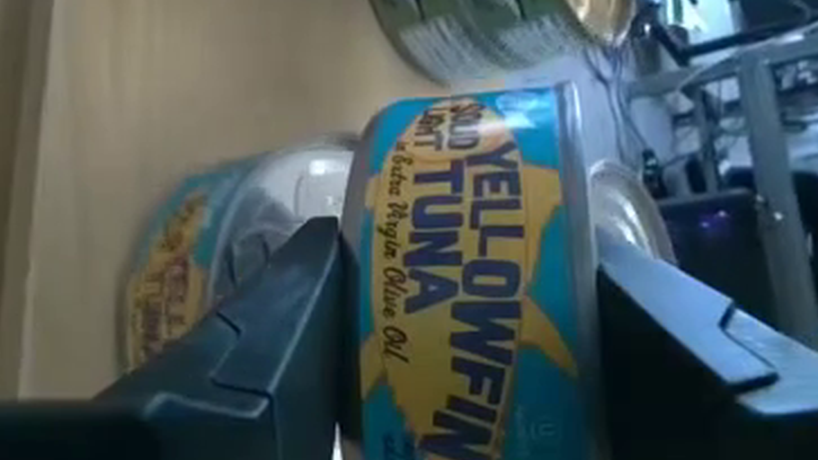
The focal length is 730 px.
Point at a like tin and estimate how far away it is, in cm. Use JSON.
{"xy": [210, 249], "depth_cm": 14.2}
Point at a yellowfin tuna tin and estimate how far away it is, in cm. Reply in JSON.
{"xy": [474, 305], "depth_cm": 8.7}
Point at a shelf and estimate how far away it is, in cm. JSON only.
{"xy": [86, 57], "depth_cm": 16.4}
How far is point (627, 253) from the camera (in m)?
0.092
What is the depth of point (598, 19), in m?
0.242
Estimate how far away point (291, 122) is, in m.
0.210
